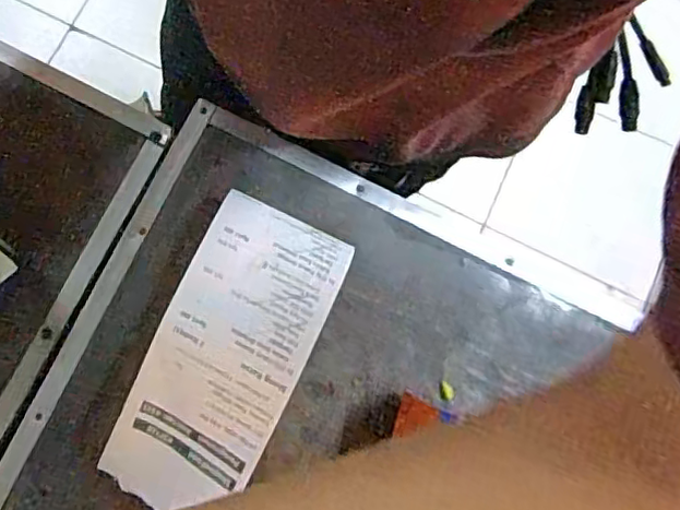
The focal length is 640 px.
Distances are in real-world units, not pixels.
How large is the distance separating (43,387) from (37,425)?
2.2 centimetres

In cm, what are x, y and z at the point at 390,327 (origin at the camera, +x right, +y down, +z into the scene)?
(2.7, 4.2, 42.6)

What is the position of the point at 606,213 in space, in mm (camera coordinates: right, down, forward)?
(167, -32, 473)

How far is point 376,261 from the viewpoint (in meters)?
0.426

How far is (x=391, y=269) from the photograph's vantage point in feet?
1.404

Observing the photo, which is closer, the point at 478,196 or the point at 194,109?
the point at 194,109

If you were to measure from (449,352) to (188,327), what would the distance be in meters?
0.165

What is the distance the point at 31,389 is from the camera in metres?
0.379

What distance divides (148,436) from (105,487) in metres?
0.043

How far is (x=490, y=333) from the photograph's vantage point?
1.434 ft

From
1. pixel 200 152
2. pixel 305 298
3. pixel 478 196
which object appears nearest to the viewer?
pixel 305 298

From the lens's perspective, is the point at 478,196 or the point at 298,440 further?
the point at 478,196

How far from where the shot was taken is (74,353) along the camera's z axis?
15.08 inches

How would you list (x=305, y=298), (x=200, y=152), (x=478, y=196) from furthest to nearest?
(x=478, y=196)
(x=200, y=152)
(x=305, y=298)

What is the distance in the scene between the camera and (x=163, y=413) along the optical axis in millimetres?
368

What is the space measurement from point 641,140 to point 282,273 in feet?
0.810

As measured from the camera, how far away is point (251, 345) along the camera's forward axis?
360 mm

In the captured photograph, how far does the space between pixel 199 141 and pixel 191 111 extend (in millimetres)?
21

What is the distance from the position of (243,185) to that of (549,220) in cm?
21.9

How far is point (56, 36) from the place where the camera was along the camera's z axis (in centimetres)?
115.5

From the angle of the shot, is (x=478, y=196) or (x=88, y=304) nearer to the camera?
(x=88, y=304)

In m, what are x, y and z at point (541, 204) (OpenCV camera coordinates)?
(0.136, -0.039, 0.497)

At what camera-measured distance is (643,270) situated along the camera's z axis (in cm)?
44.7
